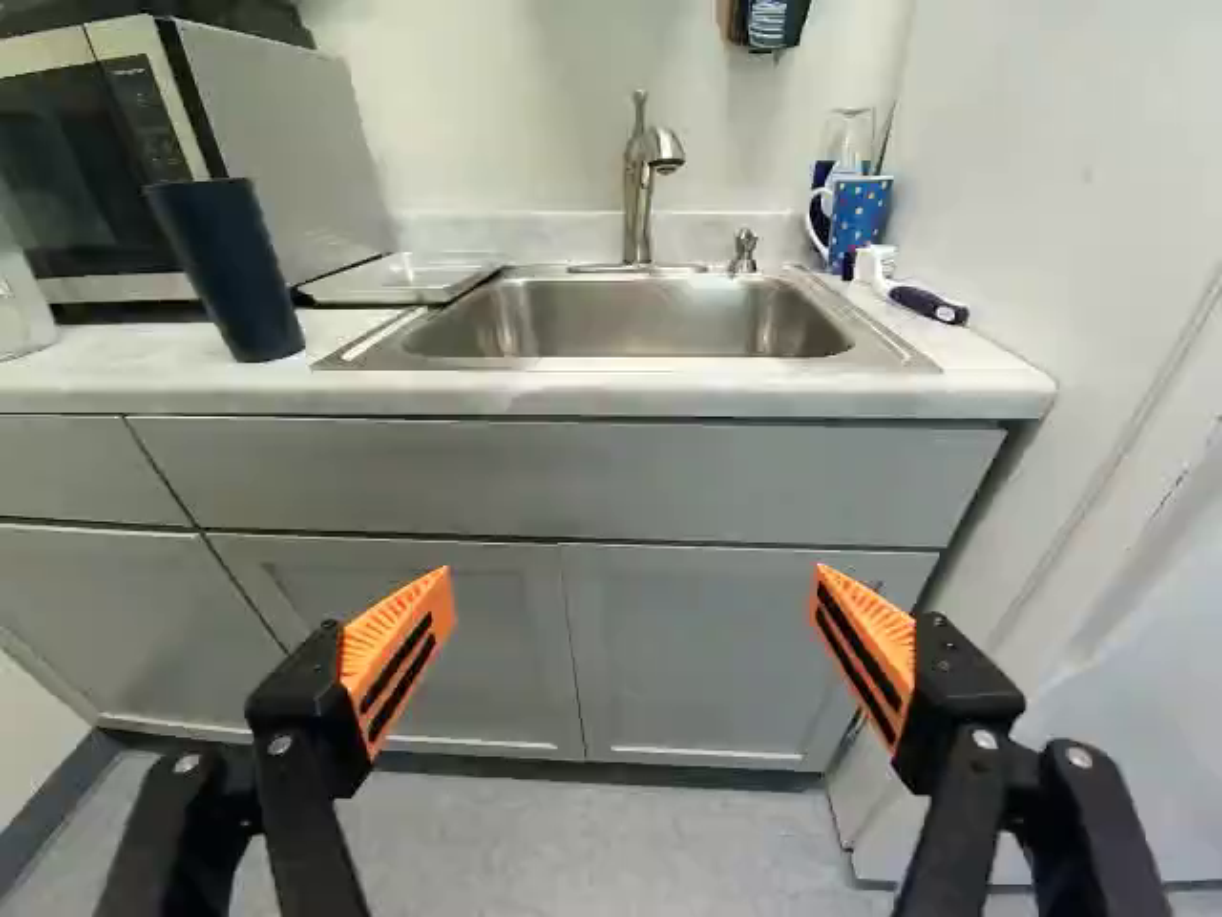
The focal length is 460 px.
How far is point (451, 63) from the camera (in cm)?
73.0
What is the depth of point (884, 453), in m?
0.425
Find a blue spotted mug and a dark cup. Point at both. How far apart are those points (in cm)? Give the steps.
Blue spotted mug: pixel (863, 213), depth ≈ 67.7 cm
Dark cup: pixel (224, 268), depth ≈ 40.2 cm
Gap across the image ≈ 74.9 cm
Depth gap = 67.7 - 40.2 = 27.5 cm
Total distance = √(gap across the image² + depth gap²) = √(74.9² + 27.5²) = 79.8 cm
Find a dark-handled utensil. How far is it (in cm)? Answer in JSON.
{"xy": [930, 302], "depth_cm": 53.3}
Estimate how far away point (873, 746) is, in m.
0.645
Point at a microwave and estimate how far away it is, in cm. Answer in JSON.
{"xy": [287, 155], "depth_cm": 59.2}
